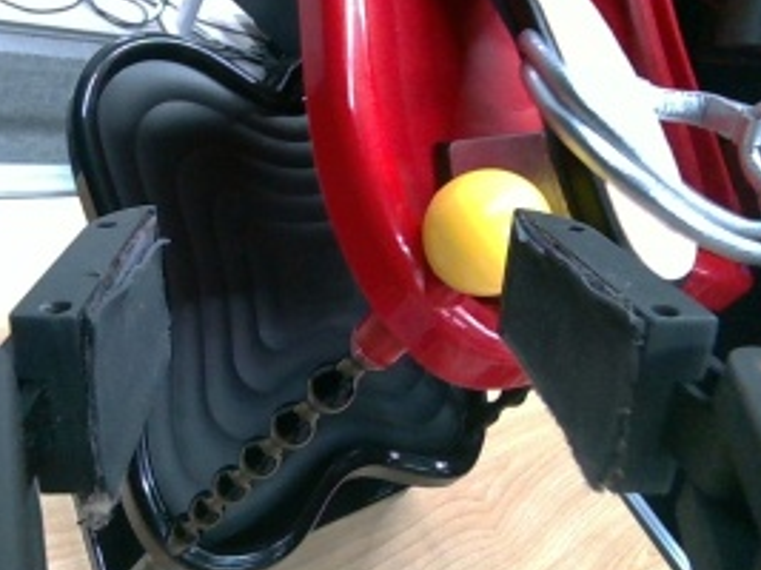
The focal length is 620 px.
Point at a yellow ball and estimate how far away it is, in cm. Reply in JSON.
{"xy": [474, 203], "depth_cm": 14.8}
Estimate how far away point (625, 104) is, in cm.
16.3
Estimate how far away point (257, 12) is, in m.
2.17
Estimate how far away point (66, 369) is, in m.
0.08
